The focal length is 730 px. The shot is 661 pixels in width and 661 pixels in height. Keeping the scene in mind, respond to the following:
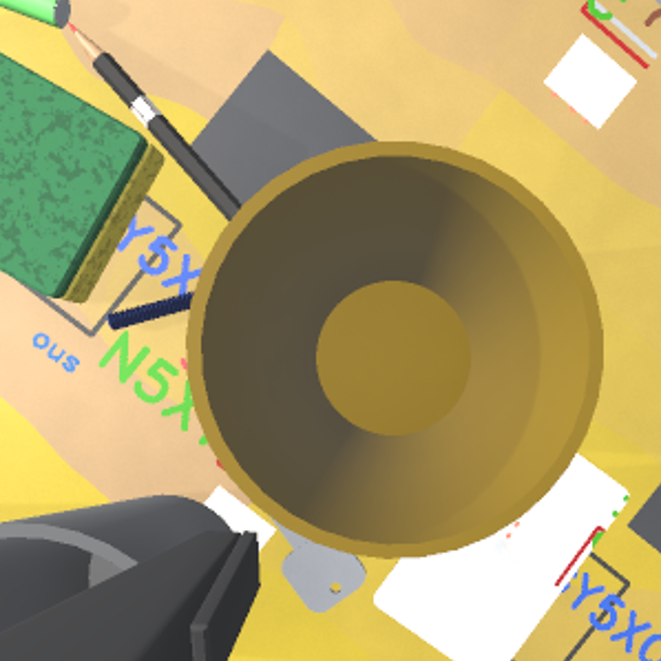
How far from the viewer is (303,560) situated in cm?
25.2

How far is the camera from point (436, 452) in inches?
8.45

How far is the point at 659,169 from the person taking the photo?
0.828ft

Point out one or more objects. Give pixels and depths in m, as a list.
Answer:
- pencil (160, 127): 0.260 m
- cup (394, 350): 0.253 m
- card (502, 573): 0.248 m
- bolt (149, 312): 0.256 m
- key (319, 571): 0.252 m

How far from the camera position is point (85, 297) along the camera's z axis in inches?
10.29

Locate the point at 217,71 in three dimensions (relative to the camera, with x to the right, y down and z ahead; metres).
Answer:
(-0.036, -0.086, 0.267)

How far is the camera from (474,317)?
234 millimetres

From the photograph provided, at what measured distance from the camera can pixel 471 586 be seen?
0.817 ft

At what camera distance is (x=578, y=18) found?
0.258 m

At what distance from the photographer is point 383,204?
17.9 centimetres
